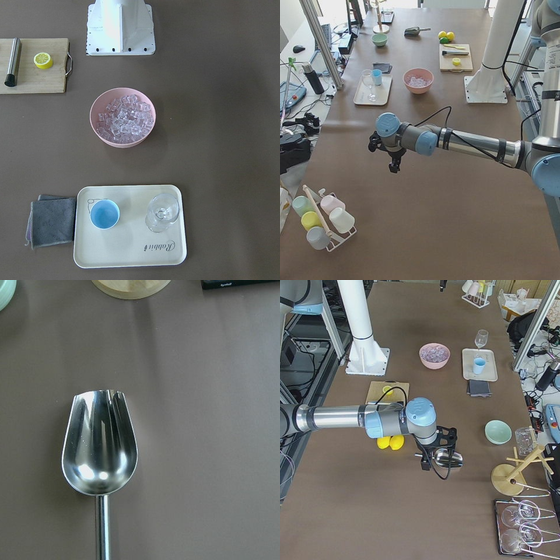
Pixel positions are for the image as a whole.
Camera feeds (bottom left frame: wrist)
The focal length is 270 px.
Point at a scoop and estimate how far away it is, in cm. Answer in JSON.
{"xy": [100, 448], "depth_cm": 35.4}
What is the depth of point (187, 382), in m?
0.385
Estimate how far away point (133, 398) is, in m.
0.387
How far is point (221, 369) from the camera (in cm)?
38.5
